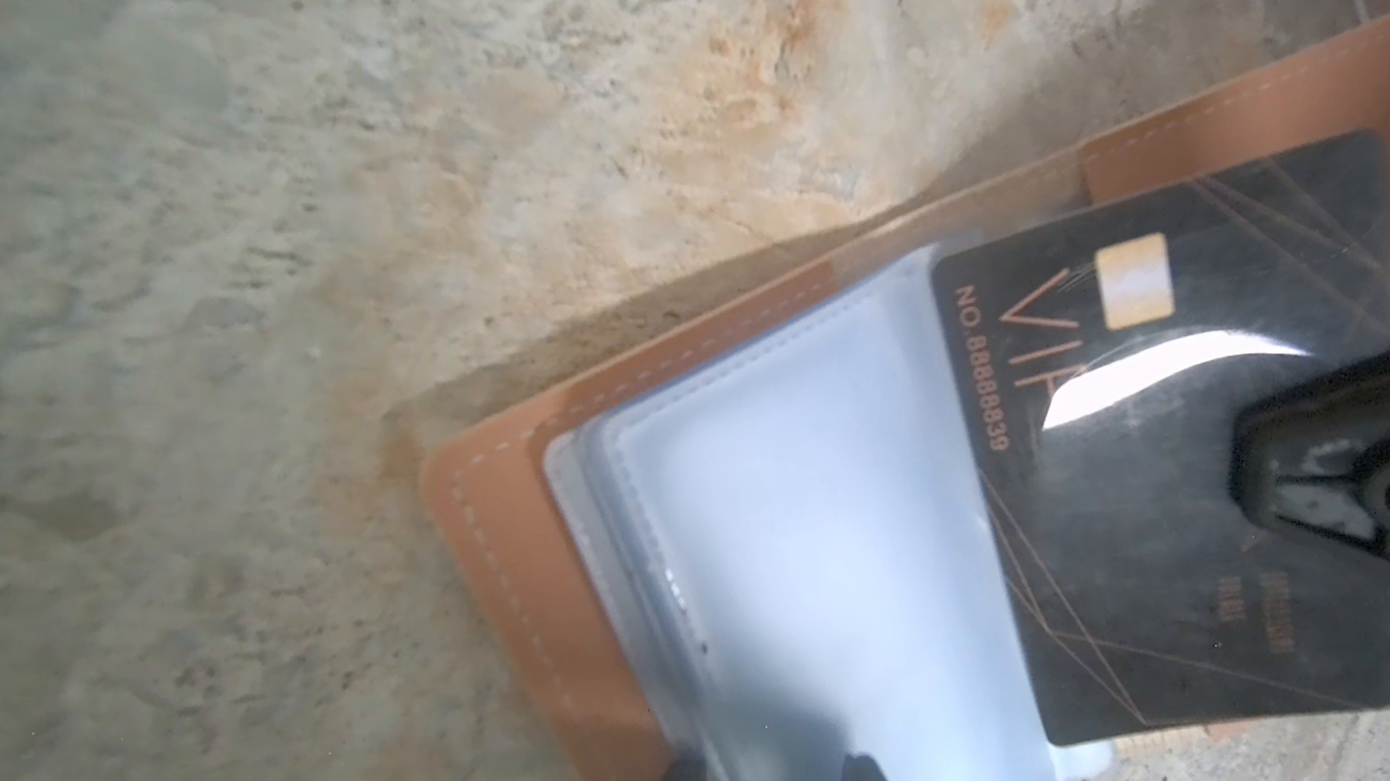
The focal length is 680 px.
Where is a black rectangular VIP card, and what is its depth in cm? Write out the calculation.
Location: (1139, 317)
Edges: (1151, 192), (1278, 713)
Size in pixels = √((1278 − 1151)² + (713 − 192)²) = 536 px
Actual size ≈ 8.7 cm
Distance from the camera = focal length × actual size ÷ size in pixels = 680 × 8.7 ÷ 536 = 11.0 cm
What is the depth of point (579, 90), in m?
0.081
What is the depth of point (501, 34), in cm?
7.7
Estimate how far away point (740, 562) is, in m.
0.097
